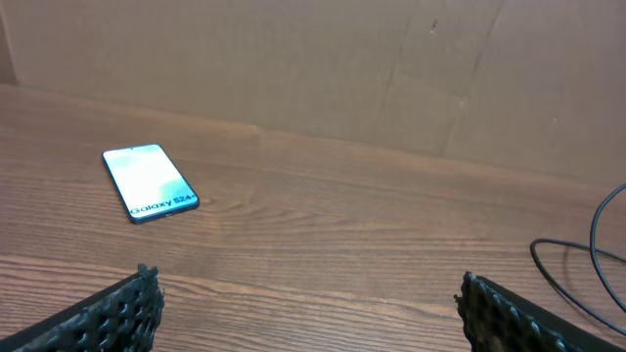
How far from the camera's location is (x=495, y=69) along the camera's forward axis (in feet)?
1.876

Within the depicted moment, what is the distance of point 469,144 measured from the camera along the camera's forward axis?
64.1cm

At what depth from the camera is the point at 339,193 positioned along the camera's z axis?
461 millimetres

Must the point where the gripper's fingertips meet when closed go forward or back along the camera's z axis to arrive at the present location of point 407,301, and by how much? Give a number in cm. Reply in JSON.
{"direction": "forward", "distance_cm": 21.7}

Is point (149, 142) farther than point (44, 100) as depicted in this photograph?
No

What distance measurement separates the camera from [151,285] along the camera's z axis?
9.1 centimetres

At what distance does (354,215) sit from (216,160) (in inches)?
8.77

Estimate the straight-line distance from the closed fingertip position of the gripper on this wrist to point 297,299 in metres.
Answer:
0.213

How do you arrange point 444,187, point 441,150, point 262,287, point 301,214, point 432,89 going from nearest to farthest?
1. point 262,287
2. point 301,214
3. point 444,187
4. point 432,89
5. point 441,150

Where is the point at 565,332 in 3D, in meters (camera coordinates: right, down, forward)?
(0.049, 0.030, 0.061)

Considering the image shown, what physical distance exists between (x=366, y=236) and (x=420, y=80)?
0.342 meters

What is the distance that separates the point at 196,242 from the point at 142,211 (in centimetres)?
7.0

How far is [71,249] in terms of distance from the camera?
0.968 ft

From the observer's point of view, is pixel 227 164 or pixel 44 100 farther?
pixel 44 100

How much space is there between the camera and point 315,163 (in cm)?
52.7

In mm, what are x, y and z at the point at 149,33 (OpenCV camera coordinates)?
(-285, -248, 545)

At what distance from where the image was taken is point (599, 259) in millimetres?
433

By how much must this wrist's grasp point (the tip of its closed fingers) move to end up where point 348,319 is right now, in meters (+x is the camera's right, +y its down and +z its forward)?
(0.032, 0.094, 0.188)

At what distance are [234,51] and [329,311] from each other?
0.465 m

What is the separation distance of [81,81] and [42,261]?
17.26 inches

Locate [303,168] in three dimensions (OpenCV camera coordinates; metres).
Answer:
(-0.016, -0.013, 0.507)

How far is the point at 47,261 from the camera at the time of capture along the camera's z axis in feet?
0.920

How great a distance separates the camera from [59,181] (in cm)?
37.4

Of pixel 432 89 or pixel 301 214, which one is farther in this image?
pixel 432 89

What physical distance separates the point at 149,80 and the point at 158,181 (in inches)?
11.35

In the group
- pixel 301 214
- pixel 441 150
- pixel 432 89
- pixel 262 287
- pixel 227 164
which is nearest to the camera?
pixel 262 287

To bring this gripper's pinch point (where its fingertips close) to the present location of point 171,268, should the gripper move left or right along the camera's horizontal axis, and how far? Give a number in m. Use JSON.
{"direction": "left", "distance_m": 0.133}
